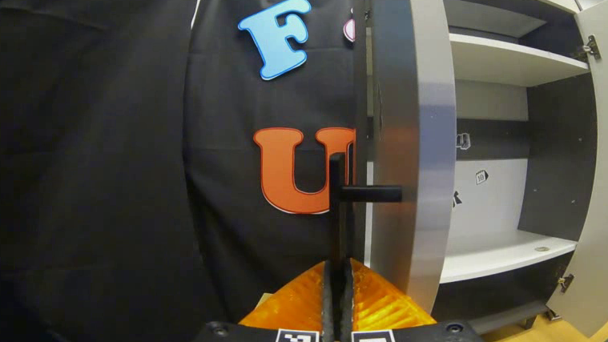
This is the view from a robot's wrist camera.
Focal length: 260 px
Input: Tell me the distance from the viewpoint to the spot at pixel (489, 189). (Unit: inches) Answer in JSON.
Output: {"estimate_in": 19.5}
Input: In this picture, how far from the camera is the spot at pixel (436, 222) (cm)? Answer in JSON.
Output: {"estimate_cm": 10.8}
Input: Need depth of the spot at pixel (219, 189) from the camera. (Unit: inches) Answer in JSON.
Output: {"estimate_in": 31.7}
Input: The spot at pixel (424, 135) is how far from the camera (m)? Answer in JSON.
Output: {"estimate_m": 0.104}
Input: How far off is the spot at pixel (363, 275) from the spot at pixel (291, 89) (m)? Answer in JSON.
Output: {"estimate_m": 0.721}
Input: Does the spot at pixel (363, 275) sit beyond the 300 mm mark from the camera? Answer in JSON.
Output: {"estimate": false}
